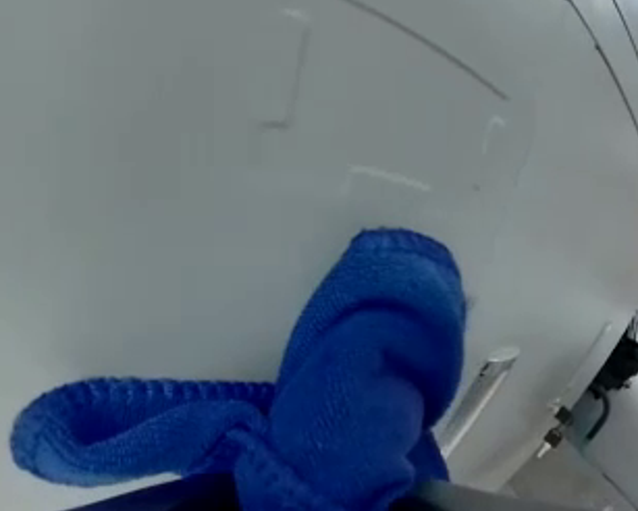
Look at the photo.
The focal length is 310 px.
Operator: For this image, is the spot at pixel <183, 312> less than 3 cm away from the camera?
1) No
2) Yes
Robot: 1
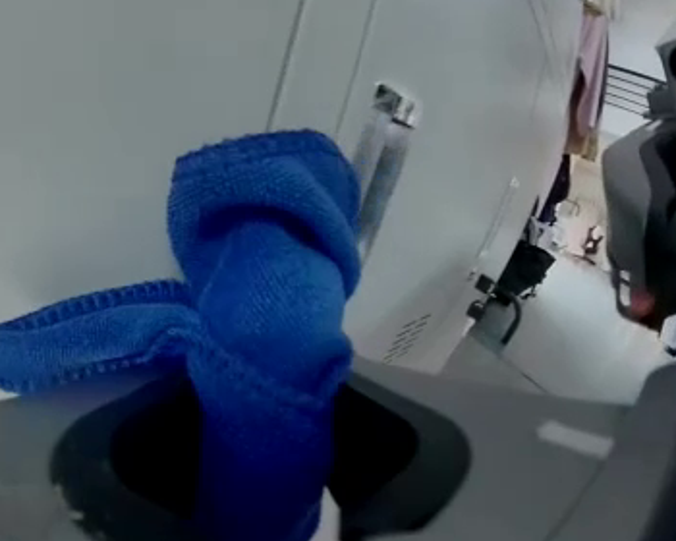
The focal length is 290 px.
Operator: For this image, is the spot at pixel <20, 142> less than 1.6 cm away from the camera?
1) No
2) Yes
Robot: 1
